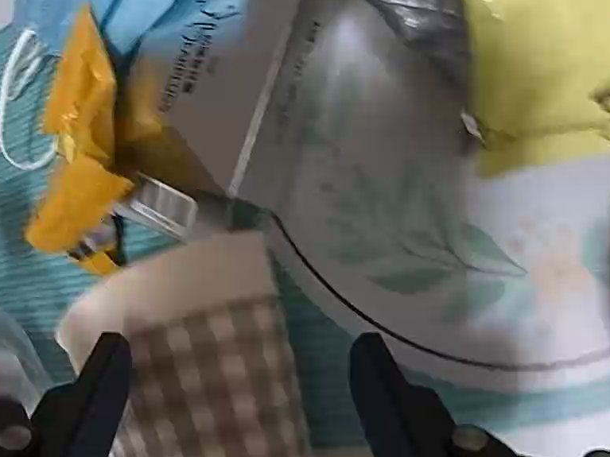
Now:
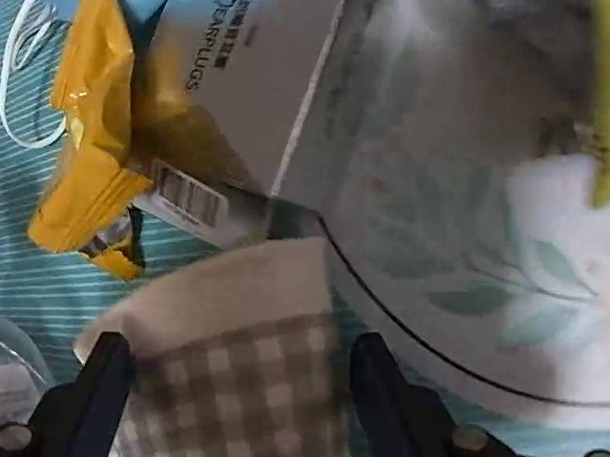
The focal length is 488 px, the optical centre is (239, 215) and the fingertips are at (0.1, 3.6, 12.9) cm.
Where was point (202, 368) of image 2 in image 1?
[164, 347]
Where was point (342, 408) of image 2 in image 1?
[293, 380]
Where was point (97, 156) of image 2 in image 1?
[87, 164]
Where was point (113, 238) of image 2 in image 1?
[99, 243]
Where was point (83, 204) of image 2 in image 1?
[75, 209]
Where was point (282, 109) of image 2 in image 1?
[238, 124]
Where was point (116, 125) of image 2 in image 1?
[102, 141]
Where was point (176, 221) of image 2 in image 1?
[154, 224]
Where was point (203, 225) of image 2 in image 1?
[176, 225]
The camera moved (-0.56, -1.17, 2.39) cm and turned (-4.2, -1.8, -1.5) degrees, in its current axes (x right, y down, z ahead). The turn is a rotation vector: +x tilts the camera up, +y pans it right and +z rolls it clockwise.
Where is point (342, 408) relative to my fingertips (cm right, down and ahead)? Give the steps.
In image 1: (293, 380)
Lens distortion: too large to triangulate
Depth ≈ 11.0 cm
Right of the camera ≈ 2.5 cm
Down from the camera ≈ 4.7 cm
From the fingertips = (right, down, depth) − fingertips = (2.5, 4.7, 11.0) − (0.1, 3.6, 12.9) = (2.4, 1.1, -1.9) cm
If I closed now, would that point be between the fingertips? maybe
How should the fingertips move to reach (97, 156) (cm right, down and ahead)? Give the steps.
In image 1: (87, 164)
Lens distortion: small
Without the rotation = (87, 164) rotated by (4.2, 1.8, 1.5) degrees = (104, 124)
Disparity in y = 124 − 156 = -32 px
Pixels from centre = 124 − 215 = -91 px
Depth = (focal length × move down − pixels from centre × move ahead) / disparity = (488 × (-1.17) − (-91) × 2.39) / (-32) = (-570.96 − (-217.49)) / (-32) = -353.47 / (-32) = 11.0 cm
Right of the camera = (x − centre x) × depth / focal length = (97 − 239) × 11.0 / 488 = -3.2 cm
Down from the camera = (y − centre y) × depth / focal length = (156 − 215) × 11.0 / 488 = -1.3 cm
From the fingertips = (right, down, depth) − fingertips = (-3.2, -1.3, 11.0) − (0.1, 3.6, 12.9) = (-3.3, -4.9, -1.9) cm
If I closed now, would that point be between the fingertips? no
